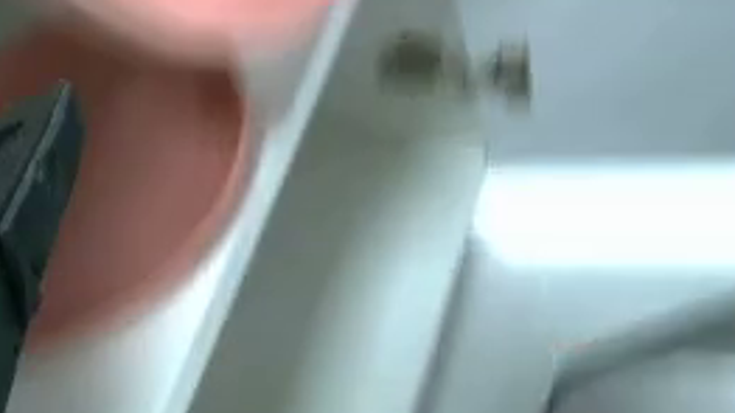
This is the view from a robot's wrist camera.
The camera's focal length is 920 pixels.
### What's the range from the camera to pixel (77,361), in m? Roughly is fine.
I'd estimate 0.35 m.

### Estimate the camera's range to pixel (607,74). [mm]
Depth: 586 mm.

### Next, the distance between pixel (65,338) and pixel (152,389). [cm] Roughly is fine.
Around 4 cm.

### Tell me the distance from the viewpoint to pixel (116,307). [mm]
It's 342 mm away.

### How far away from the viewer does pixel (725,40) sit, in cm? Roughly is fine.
It's about 55 cm away.

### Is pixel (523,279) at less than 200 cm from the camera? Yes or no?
yes

